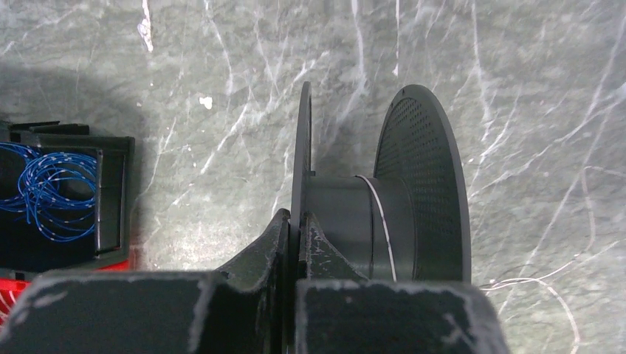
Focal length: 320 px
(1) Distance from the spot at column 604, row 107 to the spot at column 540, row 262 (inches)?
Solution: 6.9 inches
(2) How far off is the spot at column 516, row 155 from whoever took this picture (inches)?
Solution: 12.8 inches
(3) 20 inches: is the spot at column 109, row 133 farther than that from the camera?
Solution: no
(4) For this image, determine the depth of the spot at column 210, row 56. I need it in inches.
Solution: 11.4 inches
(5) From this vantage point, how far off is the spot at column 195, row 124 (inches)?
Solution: 12.0 inches
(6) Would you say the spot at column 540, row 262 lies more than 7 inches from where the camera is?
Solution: yes
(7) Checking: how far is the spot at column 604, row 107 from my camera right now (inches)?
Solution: 12.5 inches
